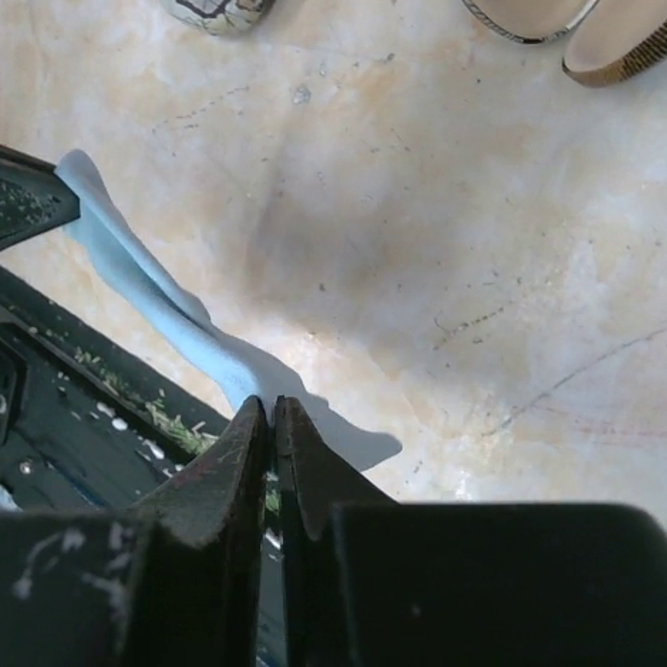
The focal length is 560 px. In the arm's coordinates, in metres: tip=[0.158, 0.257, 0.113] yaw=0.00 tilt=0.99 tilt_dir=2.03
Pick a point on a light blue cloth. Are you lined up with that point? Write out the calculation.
Light blue cloth: pixel (246, 371)
Spot straight below the gripper: (415, 373)
Error right in the picture ≈ -0.009 m
Error up in the picture ≈ 0.009 m
Picture right, in the arm's axes = (cos(yaw), sin(yaw)) = (cos(0.00), sin(0.00)) = (1.000, 0.000)
Picture up, in the arm's axes = (-sin(yaw), cos(yaw)) = (0.000, 1.000)
Move = error right * picture right + error up * picture up = -0.009 * (1.000, 0.000) + 0.009 * (0.000, 1.000) = (-0.009, 0.009) m
Goal = tip + move = (0.158, 0.257) + (-0.009, 0.009) = (0.149, 0.266) m
Length of the move = sqrt((-0.009)^2 + 0.009^2) = 0.013 m
Lined up (within 0.02 m)? 0.013 < 0.02, so yes
